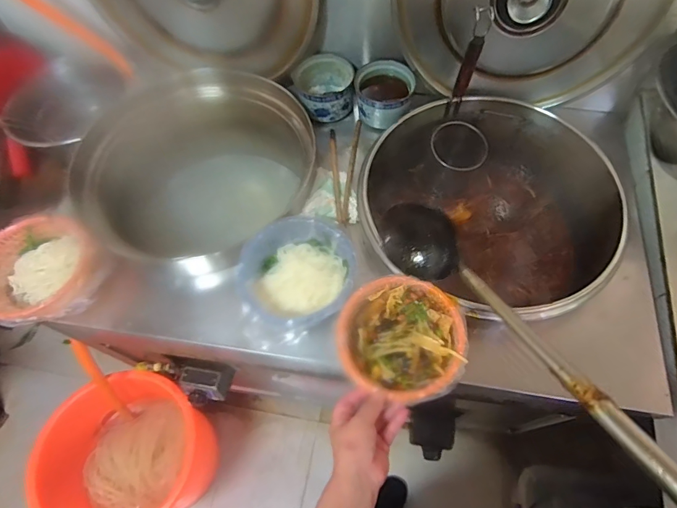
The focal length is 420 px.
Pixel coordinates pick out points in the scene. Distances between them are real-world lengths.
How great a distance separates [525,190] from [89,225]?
36.39 inches

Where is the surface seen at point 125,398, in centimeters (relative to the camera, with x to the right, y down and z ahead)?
(-56.4, 38.7, 115.8)

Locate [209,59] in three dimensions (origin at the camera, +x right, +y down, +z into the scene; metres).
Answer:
(-0.258, -0.394, 0.865)

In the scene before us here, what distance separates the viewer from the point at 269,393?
1273 mm

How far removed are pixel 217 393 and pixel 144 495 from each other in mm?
480

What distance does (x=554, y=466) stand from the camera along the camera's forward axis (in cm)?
109.3

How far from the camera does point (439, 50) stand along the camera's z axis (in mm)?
806

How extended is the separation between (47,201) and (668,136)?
1433 millimetres

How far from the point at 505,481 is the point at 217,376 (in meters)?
0.957

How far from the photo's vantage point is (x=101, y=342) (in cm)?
97.8

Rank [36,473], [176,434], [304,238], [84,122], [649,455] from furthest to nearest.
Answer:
[176,434]
[84,122]
[36,473]
[304,238]
[649,455]

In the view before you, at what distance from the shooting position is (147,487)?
1208mm

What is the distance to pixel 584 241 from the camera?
0.885m

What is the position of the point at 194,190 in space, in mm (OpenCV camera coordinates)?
(-343, -152, 1031)

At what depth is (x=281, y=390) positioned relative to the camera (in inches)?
49.25

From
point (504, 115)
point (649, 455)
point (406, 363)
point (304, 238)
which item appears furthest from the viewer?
point (504, 115)

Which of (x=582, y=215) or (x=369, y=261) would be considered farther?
(x=582, y=215)

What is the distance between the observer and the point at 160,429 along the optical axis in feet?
4.284

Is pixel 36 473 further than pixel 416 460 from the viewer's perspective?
No

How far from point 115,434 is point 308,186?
0.987 metres

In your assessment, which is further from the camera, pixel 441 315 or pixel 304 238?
pixel 304 238

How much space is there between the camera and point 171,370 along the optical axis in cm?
104.7

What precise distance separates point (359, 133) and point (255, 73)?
9.51 inches
